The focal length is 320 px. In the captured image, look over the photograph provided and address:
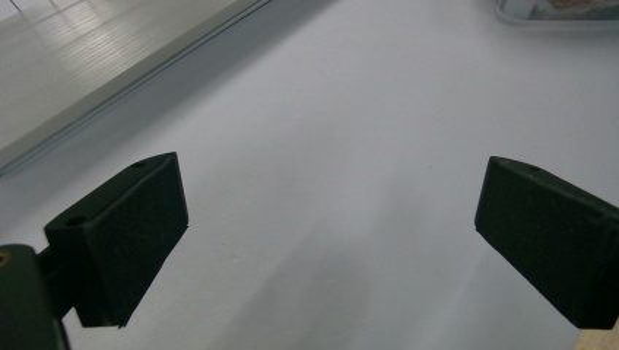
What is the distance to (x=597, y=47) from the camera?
200mm

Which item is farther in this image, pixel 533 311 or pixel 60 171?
pixel 60 171

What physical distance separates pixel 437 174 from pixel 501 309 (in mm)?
66

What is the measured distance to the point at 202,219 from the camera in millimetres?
158

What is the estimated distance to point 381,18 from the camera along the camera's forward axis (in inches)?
9.23

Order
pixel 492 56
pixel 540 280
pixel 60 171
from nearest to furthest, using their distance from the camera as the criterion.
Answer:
1. pixel 540 280
2. pixel 60 171
3. pixel 492 56

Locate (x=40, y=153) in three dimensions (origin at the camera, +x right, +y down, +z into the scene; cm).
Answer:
(-16.4, -1.3, 19.1)

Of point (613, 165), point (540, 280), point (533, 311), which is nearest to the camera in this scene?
point (540, 280)

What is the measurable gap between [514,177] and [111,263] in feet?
0.31

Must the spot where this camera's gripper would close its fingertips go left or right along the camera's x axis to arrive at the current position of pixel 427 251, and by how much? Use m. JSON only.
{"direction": "right", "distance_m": 0.042}

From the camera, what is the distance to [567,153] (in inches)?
6.32

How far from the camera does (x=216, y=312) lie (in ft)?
0.44

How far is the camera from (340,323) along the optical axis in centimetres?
12.7

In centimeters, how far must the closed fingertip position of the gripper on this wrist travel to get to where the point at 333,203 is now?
4.6

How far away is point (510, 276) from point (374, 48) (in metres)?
0.16

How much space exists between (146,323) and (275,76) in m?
0.16

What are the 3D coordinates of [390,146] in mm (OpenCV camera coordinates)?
(44, -16, 172)

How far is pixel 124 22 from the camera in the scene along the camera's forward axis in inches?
9.38

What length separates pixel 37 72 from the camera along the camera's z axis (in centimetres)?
21.5

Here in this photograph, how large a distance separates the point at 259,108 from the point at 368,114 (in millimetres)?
67

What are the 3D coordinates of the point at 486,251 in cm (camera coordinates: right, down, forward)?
(7.7, 3.3, 13.7)

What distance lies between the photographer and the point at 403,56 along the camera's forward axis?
0.21 meters

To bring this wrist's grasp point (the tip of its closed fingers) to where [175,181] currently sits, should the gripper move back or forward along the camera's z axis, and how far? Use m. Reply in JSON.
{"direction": "back", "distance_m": 0.023}

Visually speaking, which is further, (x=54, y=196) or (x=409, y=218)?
(x=54, y=196)

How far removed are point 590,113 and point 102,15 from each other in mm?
339

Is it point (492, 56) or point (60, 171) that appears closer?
point (60, 171)

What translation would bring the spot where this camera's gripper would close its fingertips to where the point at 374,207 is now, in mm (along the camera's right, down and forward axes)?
(21, 14, 41)
